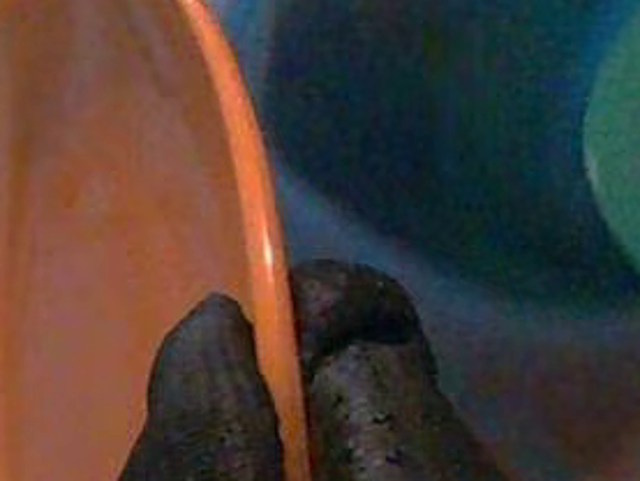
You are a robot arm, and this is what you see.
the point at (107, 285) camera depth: 0.176 metres
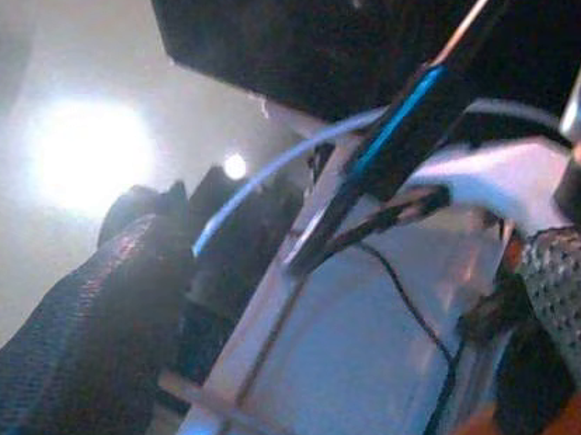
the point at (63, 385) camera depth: 0.065 metres
